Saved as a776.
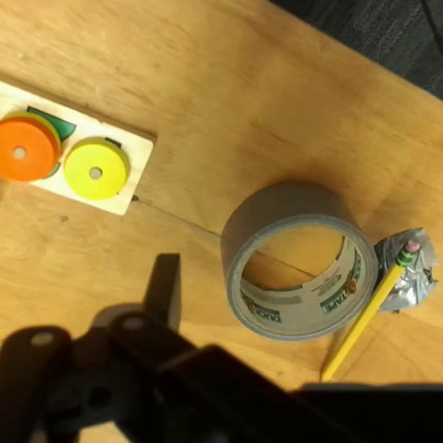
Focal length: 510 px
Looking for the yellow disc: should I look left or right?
left
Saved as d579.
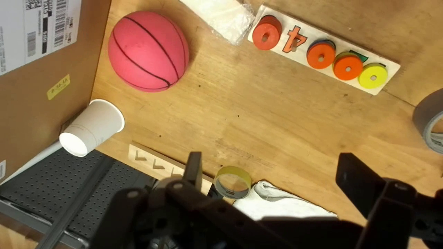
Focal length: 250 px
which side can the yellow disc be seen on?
right
